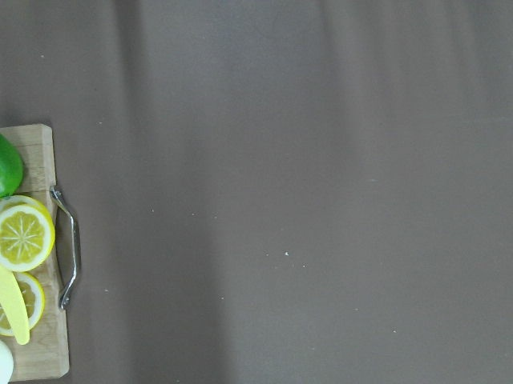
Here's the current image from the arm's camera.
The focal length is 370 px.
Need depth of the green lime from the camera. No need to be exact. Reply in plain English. Somewhere near 32 cm.
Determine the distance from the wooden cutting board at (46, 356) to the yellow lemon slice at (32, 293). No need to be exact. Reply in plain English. roughly 6 cm
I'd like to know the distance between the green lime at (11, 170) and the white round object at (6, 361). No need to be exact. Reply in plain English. About 17 cm, straight-line.
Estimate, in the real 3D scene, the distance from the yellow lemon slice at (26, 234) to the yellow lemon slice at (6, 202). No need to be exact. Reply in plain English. Approximately 4 cm.
